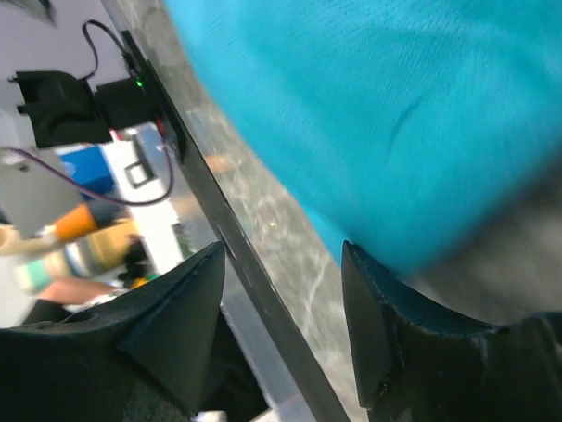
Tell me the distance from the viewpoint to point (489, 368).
roughly 0.041 meters
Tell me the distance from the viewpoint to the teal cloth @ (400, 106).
roughly 0.098 meters
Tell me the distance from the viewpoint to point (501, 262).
roughly 0.103 meters
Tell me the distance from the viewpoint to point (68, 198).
roughly 1.153 meters
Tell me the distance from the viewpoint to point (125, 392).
roughly 0.067 meters
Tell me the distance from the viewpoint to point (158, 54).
roughly 0.400 meters
